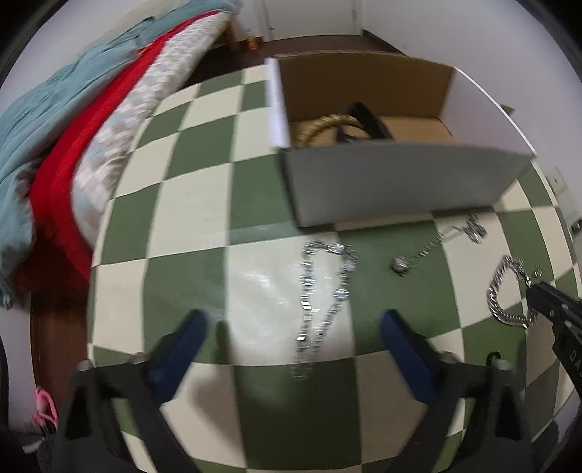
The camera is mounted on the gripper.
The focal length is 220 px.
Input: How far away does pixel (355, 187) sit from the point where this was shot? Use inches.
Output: 4.4
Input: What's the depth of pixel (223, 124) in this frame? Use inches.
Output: 8.2
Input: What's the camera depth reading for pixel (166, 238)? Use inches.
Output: 6.4
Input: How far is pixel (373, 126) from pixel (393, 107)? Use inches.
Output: 2.6
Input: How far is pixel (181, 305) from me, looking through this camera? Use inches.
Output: 5.5
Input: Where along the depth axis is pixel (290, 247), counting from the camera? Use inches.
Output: 5.8
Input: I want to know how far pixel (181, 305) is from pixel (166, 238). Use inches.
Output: 2.3
